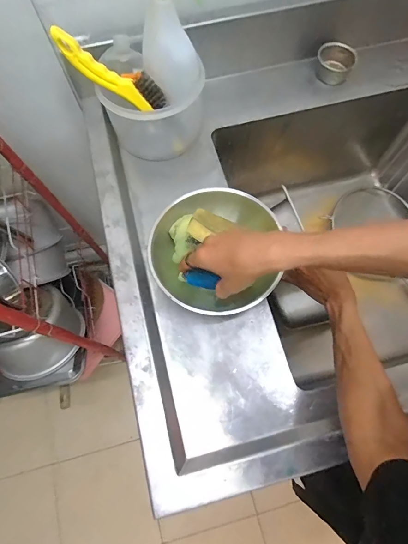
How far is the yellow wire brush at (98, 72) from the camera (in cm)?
52.0
